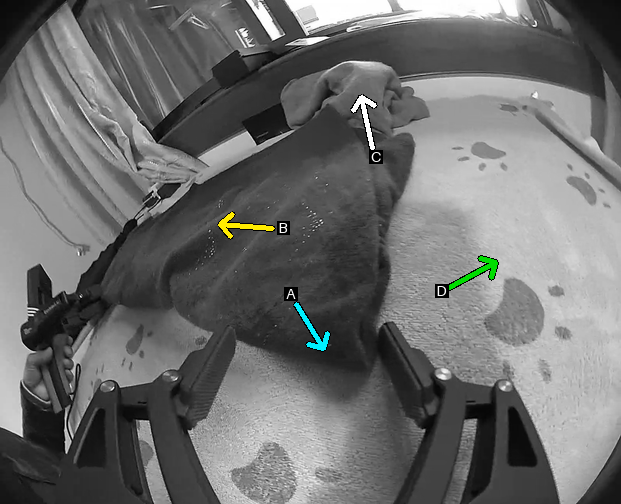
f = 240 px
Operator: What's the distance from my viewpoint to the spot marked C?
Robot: The depth is 221 millimetres.
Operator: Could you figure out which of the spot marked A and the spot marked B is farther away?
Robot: My answer is the spot marked B.
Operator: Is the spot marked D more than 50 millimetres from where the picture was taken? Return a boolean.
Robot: true
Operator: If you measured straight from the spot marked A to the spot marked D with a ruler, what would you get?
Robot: Roughly 115 millimetres in a straight line.
